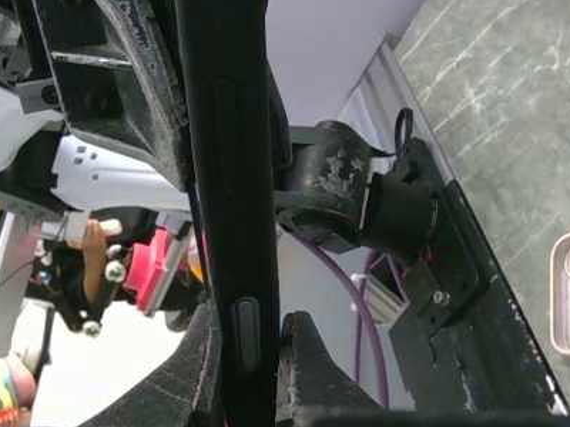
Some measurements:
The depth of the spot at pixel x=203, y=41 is 8 centimetres.
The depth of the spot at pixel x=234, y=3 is 8 centimetres.
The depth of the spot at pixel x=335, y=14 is 72 centimetres.
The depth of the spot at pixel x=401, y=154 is 60 centimetres.
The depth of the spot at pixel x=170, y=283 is 145 centimetres.
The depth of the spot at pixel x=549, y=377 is 37 centimetres.
